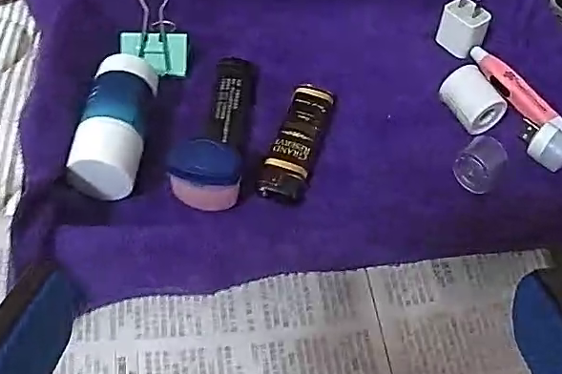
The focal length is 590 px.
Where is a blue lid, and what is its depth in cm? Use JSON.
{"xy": [205, 177], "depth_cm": 26.9}
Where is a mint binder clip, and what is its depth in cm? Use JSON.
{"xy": [157, 47], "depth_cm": 34.8}
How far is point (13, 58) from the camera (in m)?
0.364
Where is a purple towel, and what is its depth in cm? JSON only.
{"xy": [361, 233], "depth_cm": 25.6}
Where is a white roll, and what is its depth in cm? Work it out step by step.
Pixel: (472, 99)
Endpoints: (450, 73), (494, 126)
Span in the image = √((494 - 450)² + (126 - 73)²) = 69 px
Real span ≈ 4.1 cm
Distance from the camera = focal length × real span / span in the image = 590 × 4.1 / 69 = 35.1 cm
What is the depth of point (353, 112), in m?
0.343
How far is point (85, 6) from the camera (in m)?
0.356
